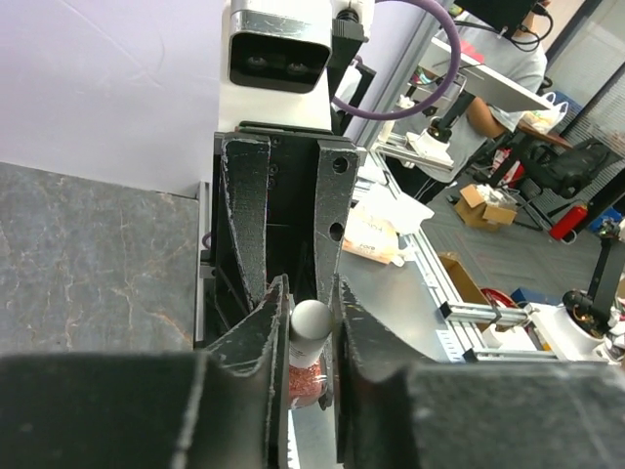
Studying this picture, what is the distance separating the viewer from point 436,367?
0.034 metres

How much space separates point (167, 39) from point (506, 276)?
8.904 ft

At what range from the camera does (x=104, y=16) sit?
0.568 m

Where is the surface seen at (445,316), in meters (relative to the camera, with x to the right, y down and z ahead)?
(0.266, 0.167, 0.797)

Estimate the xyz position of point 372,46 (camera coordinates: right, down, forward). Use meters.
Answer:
(0.097, -0.338, 0.679)

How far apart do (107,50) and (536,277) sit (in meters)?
3.125

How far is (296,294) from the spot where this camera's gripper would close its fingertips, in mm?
59

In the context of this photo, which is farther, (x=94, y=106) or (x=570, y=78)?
(x=570, y=78)

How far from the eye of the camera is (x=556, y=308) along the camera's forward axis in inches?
34.33

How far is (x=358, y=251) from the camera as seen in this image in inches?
32.04

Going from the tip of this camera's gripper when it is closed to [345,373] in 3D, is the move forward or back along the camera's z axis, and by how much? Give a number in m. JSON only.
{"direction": "back", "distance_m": 0.073}

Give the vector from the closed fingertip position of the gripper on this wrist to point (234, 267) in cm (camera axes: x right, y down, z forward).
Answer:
(-4.0, -0.3, 4.3)

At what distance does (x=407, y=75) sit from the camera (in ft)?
2.342

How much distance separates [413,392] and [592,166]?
160.01 inches

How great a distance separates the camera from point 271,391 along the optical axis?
76 millimetres

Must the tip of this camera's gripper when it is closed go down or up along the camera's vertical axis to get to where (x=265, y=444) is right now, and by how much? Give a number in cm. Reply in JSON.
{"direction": "down", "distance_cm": 2.0}

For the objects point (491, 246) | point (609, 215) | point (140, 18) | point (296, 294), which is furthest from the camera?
point (609, 215)

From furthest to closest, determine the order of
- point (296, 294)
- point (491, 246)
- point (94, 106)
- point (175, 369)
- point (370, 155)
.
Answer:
1. point (491, 246)
2. point (370, 155)
3. point (94, 106)
4. point (296, 294)
5. point (175, 369)

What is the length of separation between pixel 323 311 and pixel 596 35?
4.919m

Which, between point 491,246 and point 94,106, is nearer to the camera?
point 94,106

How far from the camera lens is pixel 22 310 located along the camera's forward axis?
473 mm

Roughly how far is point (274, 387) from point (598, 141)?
423.8 centimetres

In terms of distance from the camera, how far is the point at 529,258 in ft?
10.252

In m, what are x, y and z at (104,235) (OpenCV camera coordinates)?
(-0.339, 0.000, 0.605)

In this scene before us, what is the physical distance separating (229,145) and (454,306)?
0.736 m

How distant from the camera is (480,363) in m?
0.035
